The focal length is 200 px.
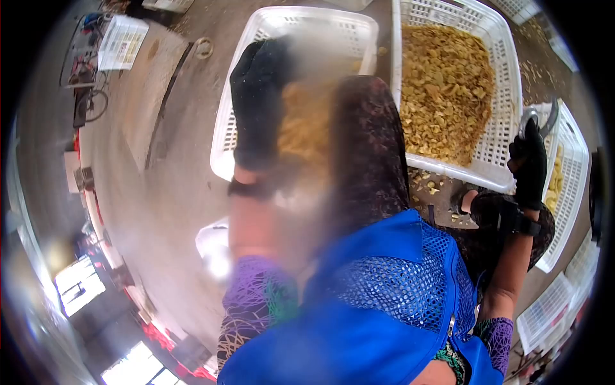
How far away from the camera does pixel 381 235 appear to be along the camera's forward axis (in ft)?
0.913

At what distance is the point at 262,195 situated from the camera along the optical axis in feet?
0.884

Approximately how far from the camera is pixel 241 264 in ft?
0.847

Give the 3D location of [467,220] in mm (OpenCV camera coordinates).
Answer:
(627, 90, 562)

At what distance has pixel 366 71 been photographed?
0.344 m

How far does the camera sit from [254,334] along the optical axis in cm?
16.2

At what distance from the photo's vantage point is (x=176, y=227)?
4.010 feet

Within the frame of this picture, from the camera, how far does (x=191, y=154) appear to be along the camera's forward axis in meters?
0.980

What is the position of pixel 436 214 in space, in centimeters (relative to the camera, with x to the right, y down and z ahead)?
(48.6, 6.7, 60.3)

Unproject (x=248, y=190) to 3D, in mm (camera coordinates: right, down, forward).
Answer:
(-76, -8, 264)

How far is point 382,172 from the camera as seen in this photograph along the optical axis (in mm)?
290

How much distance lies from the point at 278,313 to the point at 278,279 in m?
0.051

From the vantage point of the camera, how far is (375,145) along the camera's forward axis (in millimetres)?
274
